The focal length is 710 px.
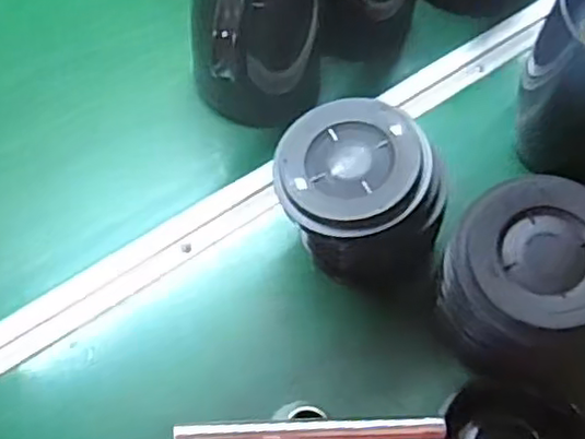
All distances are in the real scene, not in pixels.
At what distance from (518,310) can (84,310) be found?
35.9cm

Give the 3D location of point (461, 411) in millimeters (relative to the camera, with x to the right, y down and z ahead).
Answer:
(143, 163, 611)

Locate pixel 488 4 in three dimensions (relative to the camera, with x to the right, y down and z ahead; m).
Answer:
(0.209, -0.231, 0.792)

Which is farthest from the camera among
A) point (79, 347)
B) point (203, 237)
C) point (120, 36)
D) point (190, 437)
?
point (120, 36)

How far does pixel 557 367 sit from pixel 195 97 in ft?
1.382

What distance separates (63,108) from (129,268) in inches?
7.92

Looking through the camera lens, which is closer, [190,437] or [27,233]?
[190,437]

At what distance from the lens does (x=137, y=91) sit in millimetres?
734

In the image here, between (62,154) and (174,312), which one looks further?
(62,154)

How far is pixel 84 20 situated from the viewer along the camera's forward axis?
78.9cm

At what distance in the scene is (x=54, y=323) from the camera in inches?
23.99

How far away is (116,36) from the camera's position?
767 millimetres

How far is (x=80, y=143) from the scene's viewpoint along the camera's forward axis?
2.342 ft

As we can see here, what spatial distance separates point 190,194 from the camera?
0.700 m

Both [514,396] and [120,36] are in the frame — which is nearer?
[514,396]

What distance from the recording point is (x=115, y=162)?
2.331 feet

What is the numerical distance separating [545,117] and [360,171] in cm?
20.4

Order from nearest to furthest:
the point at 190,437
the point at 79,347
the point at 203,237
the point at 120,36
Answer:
the point at 190,437
the point at 79,347
the point at 203,237
the point at 120,36

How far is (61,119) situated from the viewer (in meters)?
0.723

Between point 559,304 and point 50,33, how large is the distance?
1.950 ft

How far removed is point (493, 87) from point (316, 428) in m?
0.428

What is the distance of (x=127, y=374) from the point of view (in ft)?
1.960

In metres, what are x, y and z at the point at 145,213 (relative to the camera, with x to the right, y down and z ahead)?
(-0.145, -0.006, 0.695)
